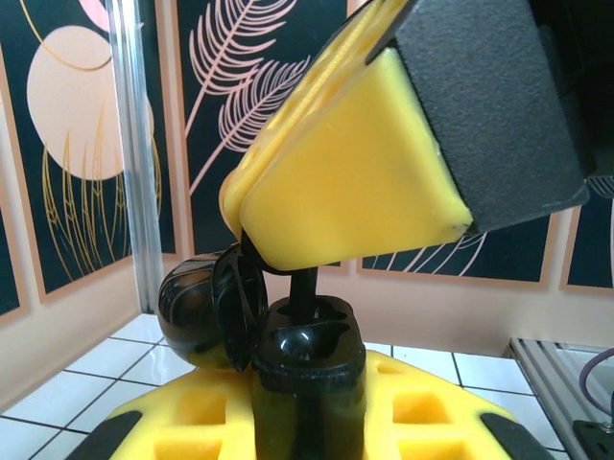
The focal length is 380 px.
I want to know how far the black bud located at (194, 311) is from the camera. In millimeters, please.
approx. 67 millimeters

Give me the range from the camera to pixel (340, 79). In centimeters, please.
approx. 7.0 centimeters

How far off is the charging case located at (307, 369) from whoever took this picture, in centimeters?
approx. 5.9 centimeters

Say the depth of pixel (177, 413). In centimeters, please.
approx. 6.5 centimeters

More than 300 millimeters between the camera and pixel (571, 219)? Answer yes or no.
yes

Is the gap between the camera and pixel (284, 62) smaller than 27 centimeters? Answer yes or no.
no

